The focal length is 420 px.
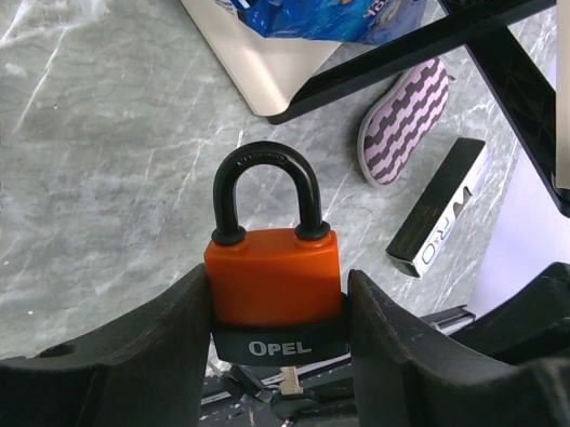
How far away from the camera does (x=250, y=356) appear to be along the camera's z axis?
0.135 meters

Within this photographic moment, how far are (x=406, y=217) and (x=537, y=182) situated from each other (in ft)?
1.248

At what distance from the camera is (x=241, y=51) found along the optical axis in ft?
0.874

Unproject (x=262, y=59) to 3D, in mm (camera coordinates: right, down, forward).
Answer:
(-14, -99, 276)

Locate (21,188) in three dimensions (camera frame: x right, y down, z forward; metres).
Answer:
(-0.142, -0.013, 0.232)

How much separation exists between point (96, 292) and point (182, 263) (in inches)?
2.45

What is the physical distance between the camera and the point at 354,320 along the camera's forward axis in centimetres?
12.0

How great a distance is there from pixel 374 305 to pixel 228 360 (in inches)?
2.32

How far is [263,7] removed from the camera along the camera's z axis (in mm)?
203

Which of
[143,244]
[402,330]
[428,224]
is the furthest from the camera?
[428,224]

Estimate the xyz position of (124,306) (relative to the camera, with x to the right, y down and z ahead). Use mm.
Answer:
(-111, 65, 295)

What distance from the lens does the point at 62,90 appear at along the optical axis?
23.1cm

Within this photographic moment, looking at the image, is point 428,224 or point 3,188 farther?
point 428,224

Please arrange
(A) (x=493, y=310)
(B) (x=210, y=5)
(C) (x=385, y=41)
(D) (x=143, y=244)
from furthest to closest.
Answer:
(C) (x=385, y=41) > (D) (x=143, y=244) > (B) (x=210, y=5) > (A) (x=493, y=310)

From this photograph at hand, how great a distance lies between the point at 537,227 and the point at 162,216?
696mm

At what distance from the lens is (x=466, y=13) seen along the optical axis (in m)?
0.276

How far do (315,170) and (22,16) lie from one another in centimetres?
23.8

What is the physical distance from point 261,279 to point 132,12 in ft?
0.633

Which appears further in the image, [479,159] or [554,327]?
[479,159]

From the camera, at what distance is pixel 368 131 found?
396mm

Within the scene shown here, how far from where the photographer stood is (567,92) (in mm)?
135

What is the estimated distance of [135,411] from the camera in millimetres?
71

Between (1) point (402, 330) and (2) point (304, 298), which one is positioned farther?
(2) point (304, 298)
